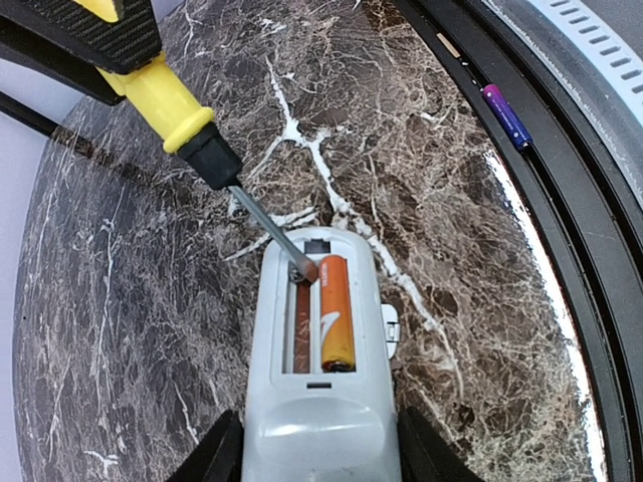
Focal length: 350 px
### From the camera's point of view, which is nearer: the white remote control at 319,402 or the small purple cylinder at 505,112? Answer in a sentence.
In the depth comparison of the white remote control at 319,402 and the small purple cylinder at 505,112, the closer one is the white remote control.

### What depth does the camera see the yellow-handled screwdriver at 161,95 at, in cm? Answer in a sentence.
Measured from the camera, the yellow-handled screwdriver at 161,95 is 8.7 cm away.

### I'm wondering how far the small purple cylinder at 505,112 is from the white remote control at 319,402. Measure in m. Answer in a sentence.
The white remote control at 319,402 and the small purple cylinder at 505,112 sit about 0.170 m from each other.

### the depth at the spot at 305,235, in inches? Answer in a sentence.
Along the camera's viewing axis, the spot at 305,235 is 5.2 in out.

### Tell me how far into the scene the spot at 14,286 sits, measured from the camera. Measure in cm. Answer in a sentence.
The z-distance from the camera to the spot at 14,286 is 46.6 cm.

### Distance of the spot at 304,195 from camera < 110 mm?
no

